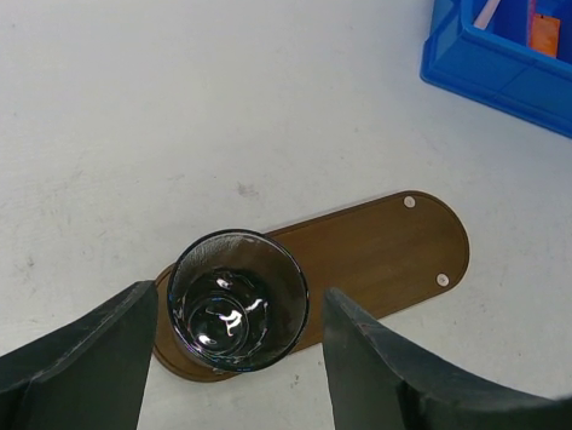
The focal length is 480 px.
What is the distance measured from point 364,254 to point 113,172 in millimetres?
233

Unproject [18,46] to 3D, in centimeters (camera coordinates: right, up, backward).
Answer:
(-24.6, 15.5, -42.7)

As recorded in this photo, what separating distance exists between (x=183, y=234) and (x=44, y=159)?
0.445 feet

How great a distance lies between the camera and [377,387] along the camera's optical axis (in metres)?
0.08

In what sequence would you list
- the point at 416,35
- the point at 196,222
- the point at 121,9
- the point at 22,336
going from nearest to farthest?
the point at 22,336 → the point at 196,222 → the point at 121,9 → the point at 416,35

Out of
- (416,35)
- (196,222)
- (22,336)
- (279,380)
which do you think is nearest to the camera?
(22,336)

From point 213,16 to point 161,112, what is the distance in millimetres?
131

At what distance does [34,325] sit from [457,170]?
43.6 centimetres

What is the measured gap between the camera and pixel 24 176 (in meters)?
0.39

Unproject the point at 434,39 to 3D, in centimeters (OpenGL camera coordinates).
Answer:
(16.4, 19.3, -54.7)

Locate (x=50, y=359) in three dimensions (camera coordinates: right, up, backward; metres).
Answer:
(-0.043, -0.026, -0.083)

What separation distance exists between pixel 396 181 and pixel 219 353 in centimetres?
27.3

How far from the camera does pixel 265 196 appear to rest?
0.45 meters

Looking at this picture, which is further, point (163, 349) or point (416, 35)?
point (416, 35)

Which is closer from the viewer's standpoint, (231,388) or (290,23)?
(231,388)

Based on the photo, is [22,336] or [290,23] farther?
[290,23]

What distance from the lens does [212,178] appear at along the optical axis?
0.44 m

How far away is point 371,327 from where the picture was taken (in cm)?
10.6

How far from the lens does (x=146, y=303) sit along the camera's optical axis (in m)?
0.14

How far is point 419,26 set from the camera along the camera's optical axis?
1.920ft

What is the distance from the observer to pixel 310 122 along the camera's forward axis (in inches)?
19.31

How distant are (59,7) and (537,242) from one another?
1.778 feet

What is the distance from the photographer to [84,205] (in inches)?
15.49
